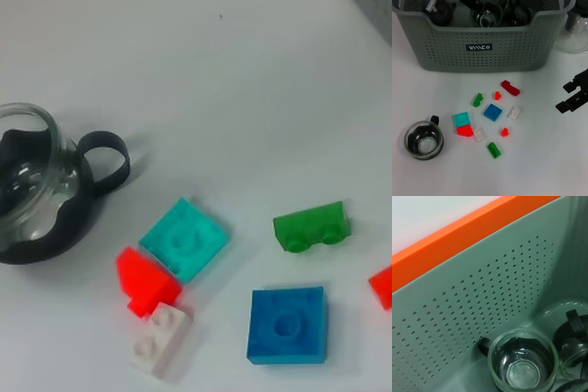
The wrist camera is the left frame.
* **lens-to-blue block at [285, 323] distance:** 32.9 centimeters.
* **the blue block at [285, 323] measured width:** 3.4 centimeters.
